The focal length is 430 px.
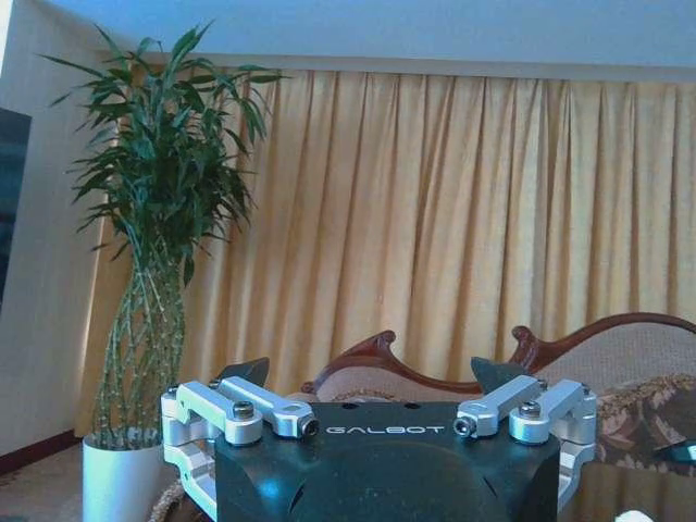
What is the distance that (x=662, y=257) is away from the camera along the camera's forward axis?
2.264 m

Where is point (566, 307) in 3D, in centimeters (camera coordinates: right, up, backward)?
(116.2, -21.9, -229.6)

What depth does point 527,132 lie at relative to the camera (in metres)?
2.374

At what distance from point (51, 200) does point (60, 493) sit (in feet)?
4.726

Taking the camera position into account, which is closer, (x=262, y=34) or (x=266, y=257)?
(x=262, y=34)

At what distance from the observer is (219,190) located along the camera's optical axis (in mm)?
1849

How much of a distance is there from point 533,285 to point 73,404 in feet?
8.881

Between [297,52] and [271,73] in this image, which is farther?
[271,73]

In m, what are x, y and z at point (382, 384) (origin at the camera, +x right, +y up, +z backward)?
(0.131, -0.480, -1.745)

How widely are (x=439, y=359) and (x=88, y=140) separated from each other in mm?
2329

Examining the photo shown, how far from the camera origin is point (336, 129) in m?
2.515

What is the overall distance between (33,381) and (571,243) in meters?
2.957

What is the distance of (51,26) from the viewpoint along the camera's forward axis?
2.142 metres

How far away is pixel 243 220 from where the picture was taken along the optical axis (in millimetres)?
2500

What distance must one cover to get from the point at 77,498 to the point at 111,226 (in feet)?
4.709

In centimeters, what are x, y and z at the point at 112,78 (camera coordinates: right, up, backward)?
(-107.9, 85.3, -193.2)

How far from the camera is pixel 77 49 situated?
2.313m

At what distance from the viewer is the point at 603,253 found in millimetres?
2310

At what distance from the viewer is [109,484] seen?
1.665 metres

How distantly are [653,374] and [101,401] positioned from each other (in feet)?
7.133
